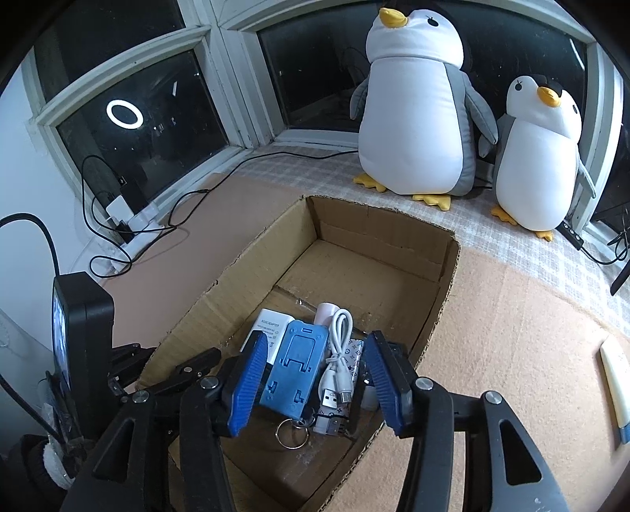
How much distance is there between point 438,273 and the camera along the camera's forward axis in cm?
21.2

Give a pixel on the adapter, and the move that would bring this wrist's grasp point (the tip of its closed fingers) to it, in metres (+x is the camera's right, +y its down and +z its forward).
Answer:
(272, 327), offset (-0.039, 0.010, 0.075)

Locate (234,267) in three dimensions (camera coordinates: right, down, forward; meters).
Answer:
(-0.075, -0.005, 0.213)

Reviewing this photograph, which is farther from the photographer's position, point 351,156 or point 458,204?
point 351,156

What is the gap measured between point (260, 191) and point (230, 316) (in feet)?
0.861

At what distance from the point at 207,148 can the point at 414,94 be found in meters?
0.519

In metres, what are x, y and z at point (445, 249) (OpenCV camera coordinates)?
(0.113, -0.021, 0.191)

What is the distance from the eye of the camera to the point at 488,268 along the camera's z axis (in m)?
0.222

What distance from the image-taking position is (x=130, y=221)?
362mm

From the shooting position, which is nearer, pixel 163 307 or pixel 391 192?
pixel 163 307

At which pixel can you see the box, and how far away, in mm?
[378,240], 239 mm

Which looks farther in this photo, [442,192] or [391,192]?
[391,192]

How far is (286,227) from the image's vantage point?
248mm

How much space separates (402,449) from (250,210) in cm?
37.3

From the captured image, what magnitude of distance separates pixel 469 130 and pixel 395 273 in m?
0.215

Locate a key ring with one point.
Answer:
[291,433]

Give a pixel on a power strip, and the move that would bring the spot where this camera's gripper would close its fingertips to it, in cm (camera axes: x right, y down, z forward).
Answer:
(138,241), offset (-34.3, -9.9, 24.4)

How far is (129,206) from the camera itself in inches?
14.28

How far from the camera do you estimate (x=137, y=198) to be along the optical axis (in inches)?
14.52

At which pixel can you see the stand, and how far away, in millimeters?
[295,370], 177 millimeters

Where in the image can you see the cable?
(337,362)

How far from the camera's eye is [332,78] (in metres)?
0.376

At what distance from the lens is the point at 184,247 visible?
35.6 cm
